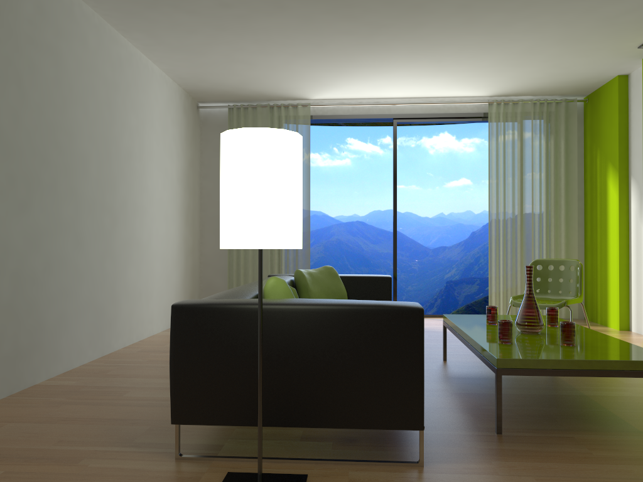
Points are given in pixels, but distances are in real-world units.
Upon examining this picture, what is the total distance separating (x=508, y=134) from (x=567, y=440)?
4770 mm

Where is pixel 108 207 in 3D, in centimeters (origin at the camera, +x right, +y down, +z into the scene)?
(-170, -27, 444)

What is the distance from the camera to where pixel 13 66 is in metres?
3.23

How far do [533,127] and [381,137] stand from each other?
6649 mm

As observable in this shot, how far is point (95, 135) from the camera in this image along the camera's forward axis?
4.23 meters

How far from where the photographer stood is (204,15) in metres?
4.28

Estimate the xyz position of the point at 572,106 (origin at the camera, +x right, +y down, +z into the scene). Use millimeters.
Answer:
(2942, -1576, 6515)

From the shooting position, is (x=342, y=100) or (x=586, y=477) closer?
(x=586, y=477)

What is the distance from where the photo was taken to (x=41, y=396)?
318cm

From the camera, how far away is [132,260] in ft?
16.1

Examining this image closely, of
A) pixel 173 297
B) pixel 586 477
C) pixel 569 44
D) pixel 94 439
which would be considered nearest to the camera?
pixel 586 477

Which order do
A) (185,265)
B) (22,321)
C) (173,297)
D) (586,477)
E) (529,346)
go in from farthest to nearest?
(185,265) > (173,297) > (22,321) > (529,346) > (586,477)

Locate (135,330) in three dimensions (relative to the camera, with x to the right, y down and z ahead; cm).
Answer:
(-166, 80, 498)

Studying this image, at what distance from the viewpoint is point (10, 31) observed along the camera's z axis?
320cm

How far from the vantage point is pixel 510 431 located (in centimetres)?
258

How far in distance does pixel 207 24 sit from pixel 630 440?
4.00 metres

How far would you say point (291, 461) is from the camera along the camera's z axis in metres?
2.20

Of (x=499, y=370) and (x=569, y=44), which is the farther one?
(x=569, y=44)

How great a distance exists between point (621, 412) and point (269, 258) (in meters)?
4.48

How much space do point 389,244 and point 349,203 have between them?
1.32m

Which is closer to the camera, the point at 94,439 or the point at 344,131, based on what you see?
the point at 94,439

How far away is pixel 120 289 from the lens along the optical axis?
4.66 metres

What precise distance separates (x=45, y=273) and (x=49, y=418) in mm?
1113
